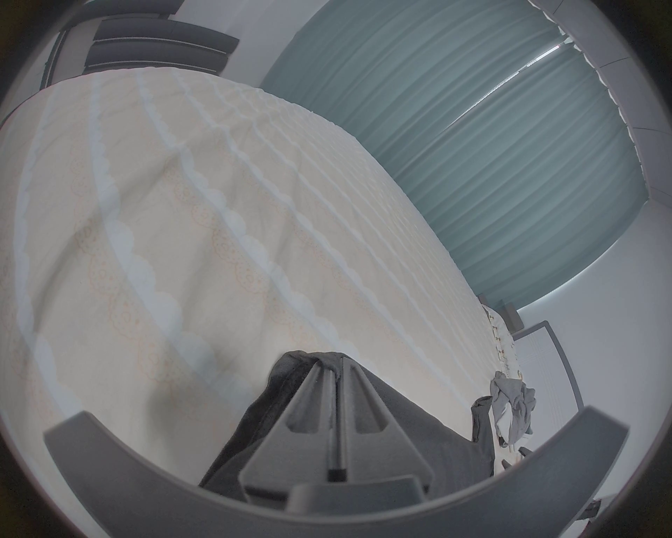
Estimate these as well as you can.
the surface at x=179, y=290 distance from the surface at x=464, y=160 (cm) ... 158.0
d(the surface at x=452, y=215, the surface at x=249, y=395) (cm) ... 155.0
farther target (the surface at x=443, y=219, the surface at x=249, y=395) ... surface at x=443, y=219
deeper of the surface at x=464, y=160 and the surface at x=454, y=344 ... surface at x=464, y=160
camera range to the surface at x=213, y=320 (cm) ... 9.1
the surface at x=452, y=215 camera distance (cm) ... 121.4
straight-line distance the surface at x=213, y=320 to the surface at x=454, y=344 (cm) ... 43.6
